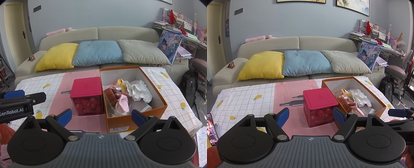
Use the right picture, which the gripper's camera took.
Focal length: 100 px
Is the cube at x=319, y=98 nearer the camera than the surface at x=304, y=87 is? True or false?
true
I wonder if the surface at x=387, y=93 is further away from the camera than the surface at x=344, y=20. True or false?
false
Would the surface at x=338, y=70 be farther from the viewpoint than the surface at x=374, y=82? True or false?
false
how far the cube at x=319, y=98 from the surface at x=240, y=96
Report lengths in mm. Digits only.
544
The surface at x=374, y=82 from the surface at x=344, y=20, distance in mm? Digits only.
1220
Estimate depth: the surface at x=240, y=96. Report lengths in mm. Digits only.
530
In this picture, how far from the camera is the surface at x=276, y=108 in mm? Digits only.
481
